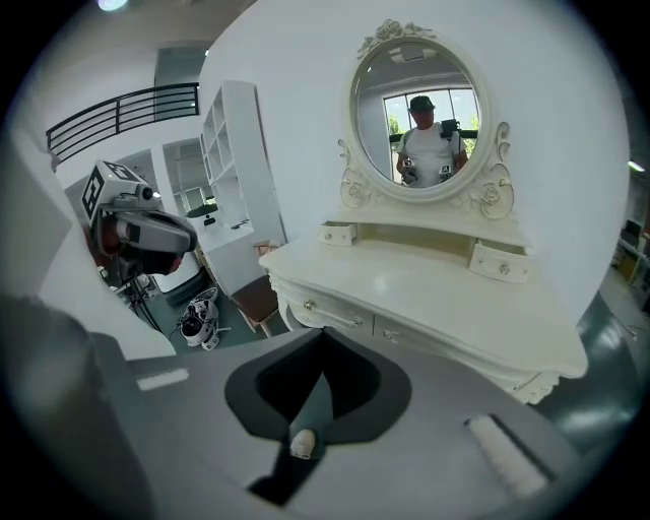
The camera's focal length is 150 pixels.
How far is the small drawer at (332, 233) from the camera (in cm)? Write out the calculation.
Actual size ≈ 15.4 cm
Edges: (318, 232), (355, 235)
Size in the image = √((355 - 318)² + (235 - 232)²) = 37 px
Distance from the camera = focal length · actual size / size in the image = 150 · 15.4 / 37 = 62.4 cm
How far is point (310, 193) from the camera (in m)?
0.87
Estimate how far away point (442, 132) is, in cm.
36.1
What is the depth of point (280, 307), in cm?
72.7
